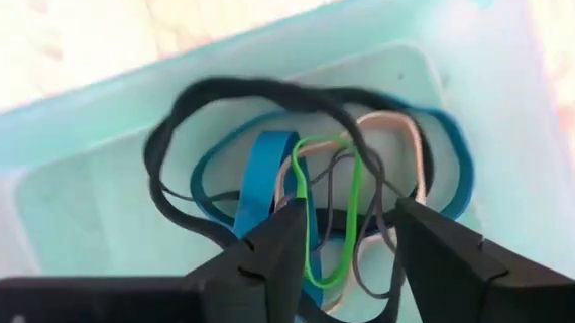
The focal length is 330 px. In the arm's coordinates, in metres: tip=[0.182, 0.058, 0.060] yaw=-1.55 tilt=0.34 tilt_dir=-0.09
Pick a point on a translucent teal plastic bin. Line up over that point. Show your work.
Translucent teal plastic bin: pixel (80, 224)
Going straight down, the gripper lands at: (334, 185)
Offset right in the image ~ -0.134 m
Offset up in the image ~ -0.020 m
Image right, in the arm's axes = (cos(yaw), sin(yaw)) = (cos(-1.55), sin(-1.55)) = (0.021, -1.000)
Image up, in the arm's axes = (-sin(yaw), cos(yaw)) = (1.000, 0.021)
Move = offset right * image right + offset up * image up = -0.134 * (0.021, -1.000) + (-0.020) * (1.000, 0.021) = (-0.023, 0.134) m
Target = tip + move = (0.182, 0.058) + (-0.023, 0.134) = (0.159, 0.192) m
Distance to move = sqrt((-0.023)**2 + 0.134**2) = 0.136 m
Already lined up (within 0.02 m)? 0.136 >= 0.02, so no
